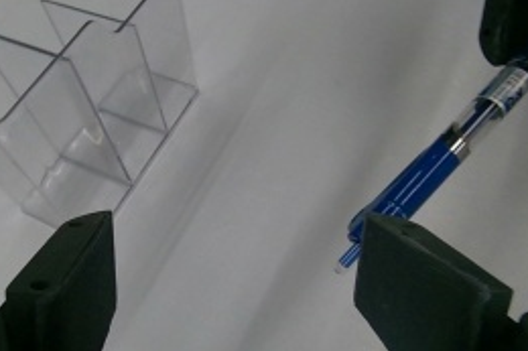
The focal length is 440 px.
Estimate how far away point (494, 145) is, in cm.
24.4
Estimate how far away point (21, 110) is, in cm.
16.5
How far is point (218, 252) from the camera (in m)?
0.237
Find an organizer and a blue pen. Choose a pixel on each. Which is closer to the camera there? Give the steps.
Organizer: at (51, 82), depth ≈ 17.2 cm
Blue pen: at (413, 185), depth ≈ 14.9 cm
Depths: 14.9 < 17.2
Closer to the camera: blue pen
